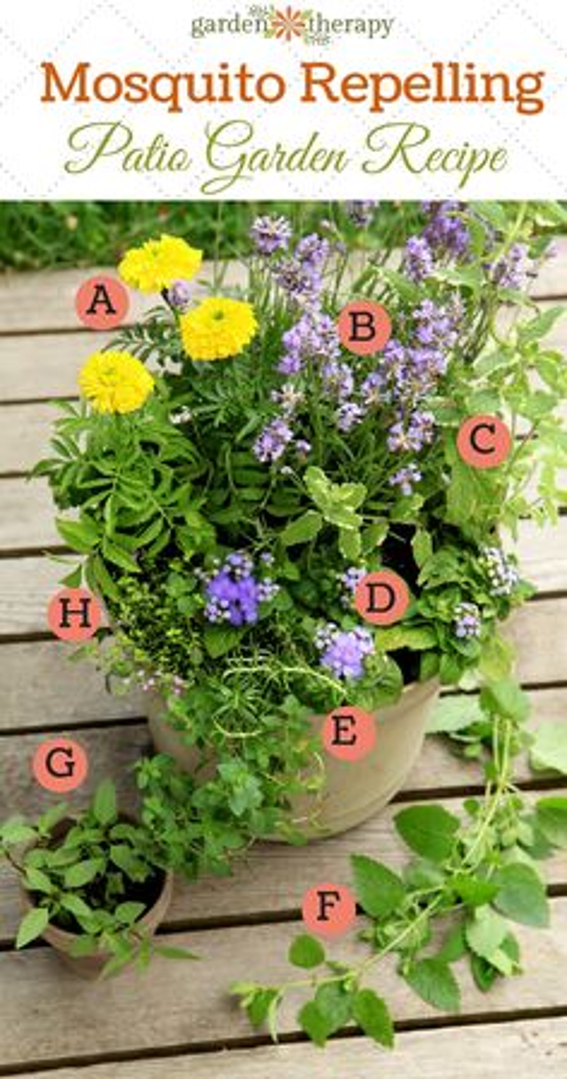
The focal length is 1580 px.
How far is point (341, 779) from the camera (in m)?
1.682
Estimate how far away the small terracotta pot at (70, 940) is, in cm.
163.2
